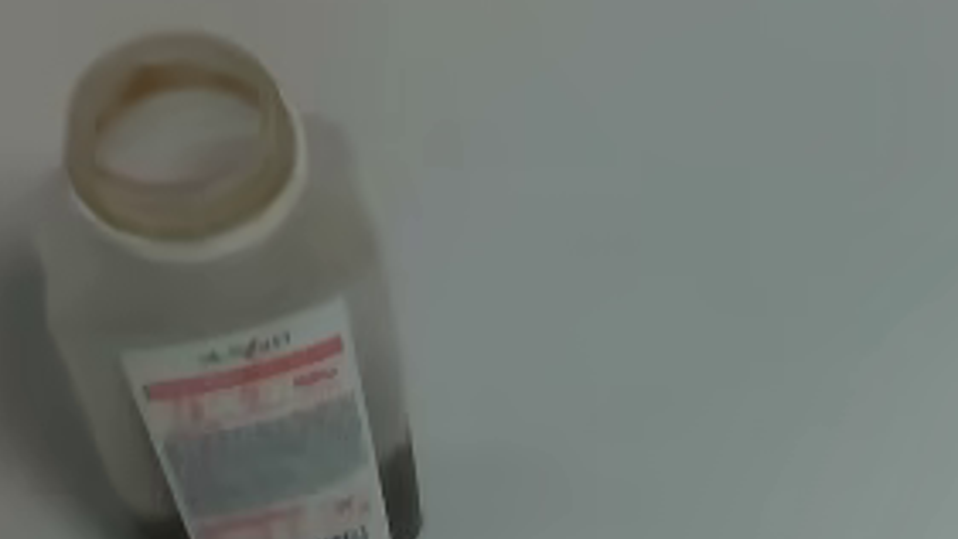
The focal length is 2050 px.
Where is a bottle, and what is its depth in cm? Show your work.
Position in the image: (213, 271)
Endpoints: (66, 366), (380, 261)
Span in the image = sqrt((380 - 66)**2 + (366 - 261)**2) = 331 px
Physical span ~ 6.1 cm
Distance = focal length * physical span / span in the image = 2050 * 6.1 / 331 = 37.8 cm
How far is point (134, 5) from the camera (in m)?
0.55
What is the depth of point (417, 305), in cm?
50.5
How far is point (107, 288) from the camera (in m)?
0.36
